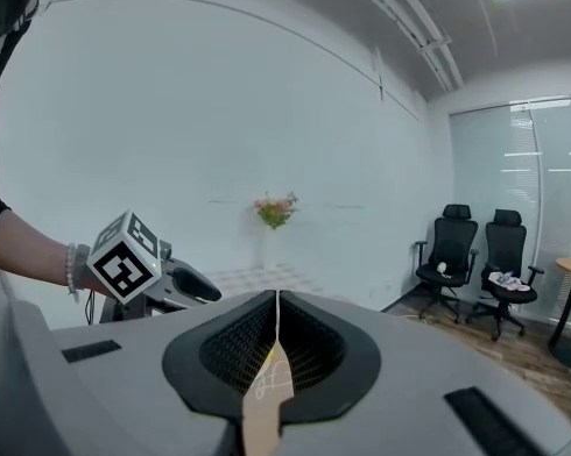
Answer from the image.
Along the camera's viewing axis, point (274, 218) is 29.0 inches out.
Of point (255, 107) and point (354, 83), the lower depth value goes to point (255, 107).
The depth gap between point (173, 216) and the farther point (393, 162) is 23.5 inches.
